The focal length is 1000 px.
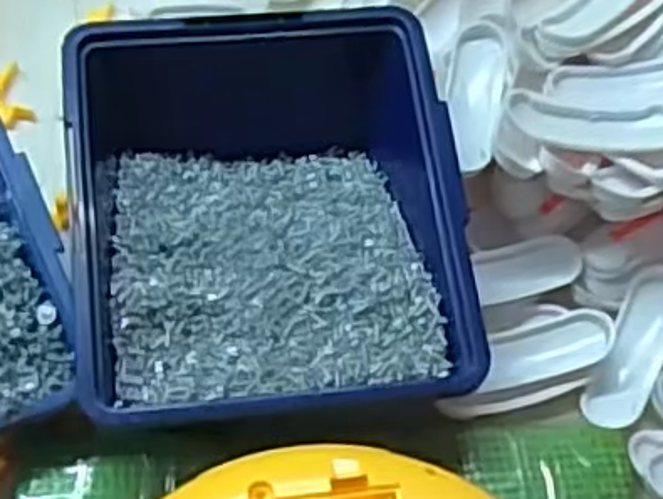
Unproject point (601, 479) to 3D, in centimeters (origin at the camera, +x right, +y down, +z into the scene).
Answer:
(10.1, 8.6, 37.3)

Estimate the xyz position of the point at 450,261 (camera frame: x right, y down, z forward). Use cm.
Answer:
(4.4, 0.5, 37.4)

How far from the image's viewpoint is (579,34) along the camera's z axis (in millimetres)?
422

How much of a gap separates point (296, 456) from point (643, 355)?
15.7 cm

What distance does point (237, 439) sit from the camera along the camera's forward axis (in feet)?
1.225

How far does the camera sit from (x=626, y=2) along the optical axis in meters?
0.426

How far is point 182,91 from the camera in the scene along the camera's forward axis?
17.42 inches

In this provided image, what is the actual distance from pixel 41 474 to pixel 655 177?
258 millimetres

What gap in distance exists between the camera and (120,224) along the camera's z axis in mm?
392

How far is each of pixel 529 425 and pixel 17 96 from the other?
0.913 feet

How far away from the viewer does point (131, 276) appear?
37.3 cm

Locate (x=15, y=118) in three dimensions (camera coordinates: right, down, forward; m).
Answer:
(-0.147, -0.061, 0.463)

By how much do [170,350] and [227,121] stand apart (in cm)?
12.9

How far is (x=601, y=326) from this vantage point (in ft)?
1.327

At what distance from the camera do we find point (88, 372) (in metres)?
0.335

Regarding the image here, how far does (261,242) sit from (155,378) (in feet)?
0.240

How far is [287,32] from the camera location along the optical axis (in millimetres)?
414
